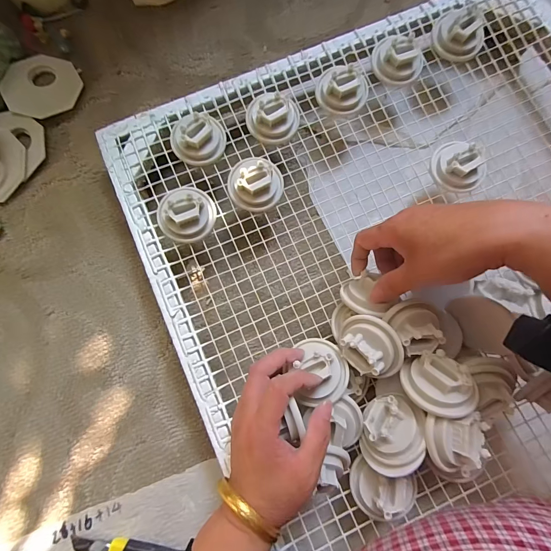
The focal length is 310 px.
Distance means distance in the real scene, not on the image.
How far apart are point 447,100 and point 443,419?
37.8cm

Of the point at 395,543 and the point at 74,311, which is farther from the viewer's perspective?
the point at 74,311

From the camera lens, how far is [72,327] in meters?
0.388

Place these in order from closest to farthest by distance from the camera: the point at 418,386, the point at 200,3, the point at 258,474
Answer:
the point at 258,474, the point at 418,386, the point at 200,3

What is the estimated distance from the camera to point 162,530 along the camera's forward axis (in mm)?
353

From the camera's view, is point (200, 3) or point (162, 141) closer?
point (162, 141)

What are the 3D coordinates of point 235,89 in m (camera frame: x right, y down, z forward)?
(-0.050, -0.231, 0.386)

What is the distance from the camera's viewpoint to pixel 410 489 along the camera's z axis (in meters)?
0.303

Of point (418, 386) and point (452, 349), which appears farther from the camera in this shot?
point (452, 349)

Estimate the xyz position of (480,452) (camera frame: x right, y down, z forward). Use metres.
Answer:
(0.175, 0.152, 0.270)

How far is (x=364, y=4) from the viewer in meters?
0.482

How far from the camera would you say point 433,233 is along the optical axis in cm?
23.5

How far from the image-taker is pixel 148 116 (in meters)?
0.378

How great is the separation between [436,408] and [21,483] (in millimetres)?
465

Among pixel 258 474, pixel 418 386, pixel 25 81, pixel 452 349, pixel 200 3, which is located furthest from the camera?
pixel 200 3

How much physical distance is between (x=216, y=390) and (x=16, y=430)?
0.260m

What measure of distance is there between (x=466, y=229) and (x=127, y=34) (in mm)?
537

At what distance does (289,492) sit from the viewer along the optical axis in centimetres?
24.7

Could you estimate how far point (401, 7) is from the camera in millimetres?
484

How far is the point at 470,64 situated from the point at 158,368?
557 millimetres

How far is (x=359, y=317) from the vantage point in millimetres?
307

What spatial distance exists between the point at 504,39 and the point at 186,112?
0.420 metres

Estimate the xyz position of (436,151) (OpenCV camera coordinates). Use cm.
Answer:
(19.6, -15.1, 38.2)
